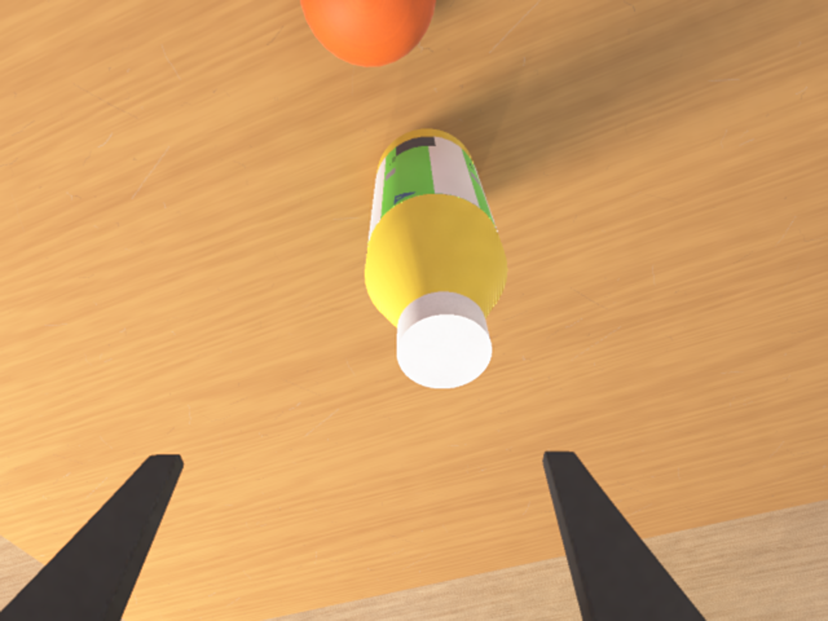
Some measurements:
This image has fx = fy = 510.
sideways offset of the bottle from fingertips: 0.8 inches right
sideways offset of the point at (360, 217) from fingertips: 0.7 inches left
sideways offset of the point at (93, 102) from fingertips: 6.0 inches left
